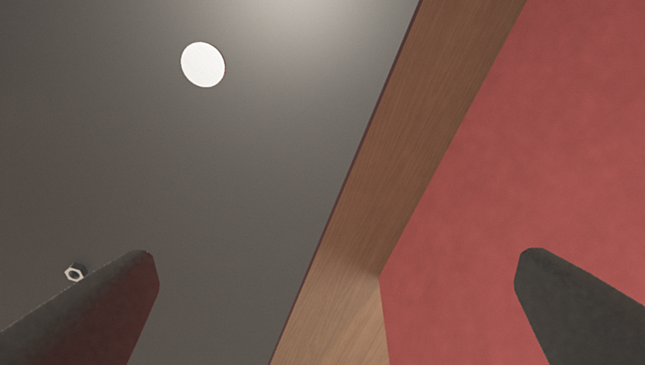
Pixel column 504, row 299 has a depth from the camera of 24in.
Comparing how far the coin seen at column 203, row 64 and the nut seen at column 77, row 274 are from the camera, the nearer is the coin.
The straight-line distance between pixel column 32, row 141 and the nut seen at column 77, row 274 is 3in.
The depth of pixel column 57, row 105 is 7in.
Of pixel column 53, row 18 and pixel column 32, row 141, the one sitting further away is pixel column 32, row 141.
